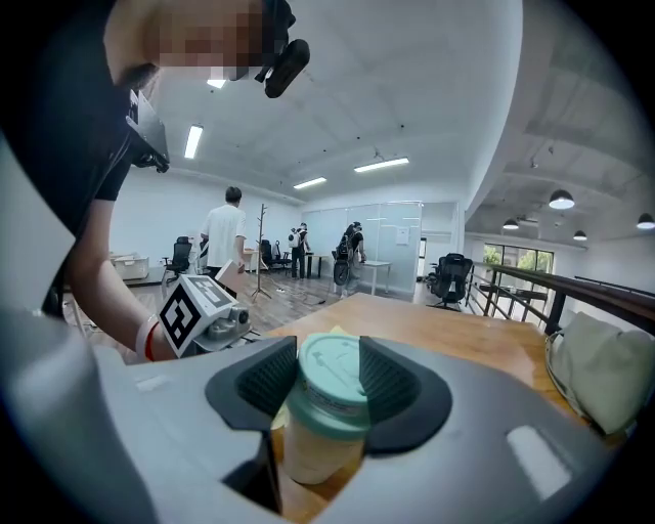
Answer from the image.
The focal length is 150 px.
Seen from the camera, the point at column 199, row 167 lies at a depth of 3.0 metres.
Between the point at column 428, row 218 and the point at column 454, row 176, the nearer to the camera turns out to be the point at column 454, row 176.
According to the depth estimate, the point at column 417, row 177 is 3.4 metres from the camera.
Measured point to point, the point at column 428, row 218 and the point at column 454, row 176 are 1.4 metres apart.
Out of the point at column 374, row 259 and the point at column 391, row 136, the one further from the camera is the point at column 374, row 259.
